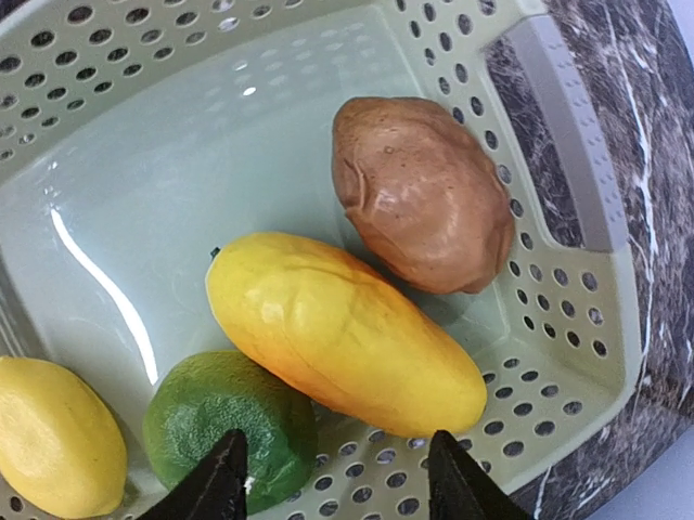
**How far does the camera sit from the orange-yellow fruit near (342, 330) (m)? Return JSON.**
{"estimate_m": 0.115}

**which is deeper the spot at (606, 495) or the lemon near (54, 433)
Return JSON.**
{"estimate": "spot at (606, 495)"}

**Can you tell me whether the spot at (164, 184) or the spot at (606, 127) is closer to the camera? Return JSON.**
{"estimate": "spot at (164, 184)"}

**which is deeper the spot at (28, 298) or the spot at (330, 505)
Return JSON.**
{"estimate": "spot at (28, 298)"}

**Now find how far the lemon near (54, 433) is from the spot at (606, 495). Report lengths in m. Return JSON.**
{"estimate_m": 0.413}

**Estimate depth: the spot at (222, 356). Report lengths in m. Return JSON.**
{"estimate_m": 0.138}

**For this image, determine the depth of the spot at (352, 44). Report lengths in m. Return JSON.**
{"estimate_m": 0.156}

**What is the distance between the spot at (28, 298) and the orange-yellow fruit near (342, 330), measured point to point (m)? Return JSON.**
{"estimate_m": 0.166}

